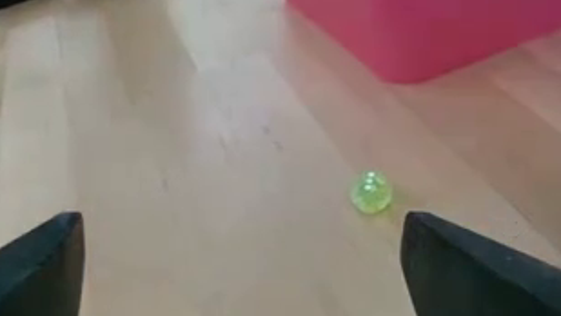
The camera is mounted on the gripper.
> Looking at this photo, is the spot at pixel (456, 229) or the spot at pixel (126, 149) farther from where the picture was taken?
spot at pixel (126, 149)
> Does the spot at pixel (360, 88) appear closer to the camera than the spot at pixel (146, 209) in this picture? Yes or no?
No.
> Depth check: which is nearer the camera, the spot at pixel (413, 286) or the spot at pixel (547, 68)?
spot at pixel (413, 286)
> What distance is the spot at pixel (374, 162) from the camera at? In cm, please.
30.3
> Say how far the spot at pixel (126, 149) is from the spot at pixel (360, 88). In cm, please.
14.2
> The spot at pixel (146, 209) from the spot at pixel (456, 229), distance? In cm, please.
22.2
